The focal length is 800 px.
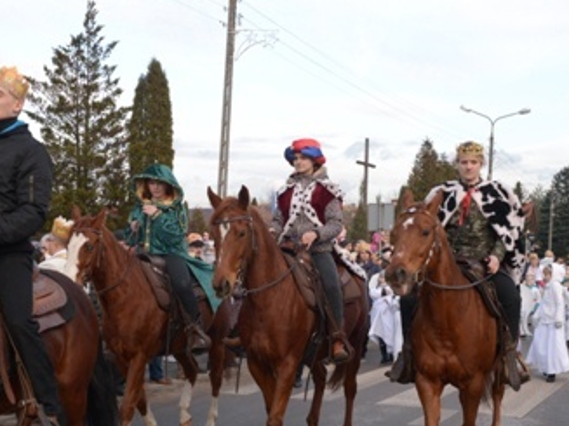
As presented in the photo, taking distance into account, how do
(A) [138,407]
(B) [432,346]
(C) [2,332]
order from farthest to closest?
(A) [138,407]
(B) [432,346]
(C) [2,332]

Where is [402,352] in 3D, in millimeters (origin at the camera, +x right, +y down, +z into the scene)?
(1048, 1245, 7230)

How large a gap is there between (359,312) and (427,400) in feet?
7.24

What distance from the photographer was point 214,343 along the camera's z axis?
29.3 feet

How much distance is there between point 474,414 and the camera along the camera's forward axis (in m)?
6.78

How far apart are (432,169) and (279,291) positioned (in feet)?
197

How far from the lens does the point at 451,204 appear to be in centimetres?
732

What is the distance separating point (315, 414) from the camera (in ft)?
27.0

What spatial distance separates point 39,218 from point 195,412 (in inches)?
222

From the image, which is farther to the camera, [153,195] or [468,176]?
[153,195]

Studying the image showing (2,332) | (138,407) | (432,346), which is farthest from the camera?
(138,407)

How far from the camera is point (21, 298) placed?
4655mm

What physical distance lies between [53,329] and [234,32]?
1477 cm

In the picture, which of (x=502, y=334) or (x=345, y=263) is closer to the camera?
(x=502, y=334)

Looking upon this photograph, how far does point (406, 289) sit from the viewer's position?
5.89 m

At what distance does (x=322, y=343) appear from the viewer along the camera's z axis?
7.61 m

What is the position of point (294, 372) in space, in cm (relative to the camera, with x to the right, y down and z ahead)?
(9, 140, 698)

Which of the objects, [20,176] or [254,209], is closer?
[20,176]

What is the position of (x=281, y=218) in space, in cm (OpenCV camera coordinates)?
(-4, 6, 816)

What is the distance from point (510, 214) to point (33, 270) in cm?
414

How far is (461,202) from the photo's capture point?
284 inches

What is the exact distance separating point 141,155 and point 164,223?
35.8 metres

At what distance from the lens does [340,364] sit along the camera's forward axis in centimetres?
815
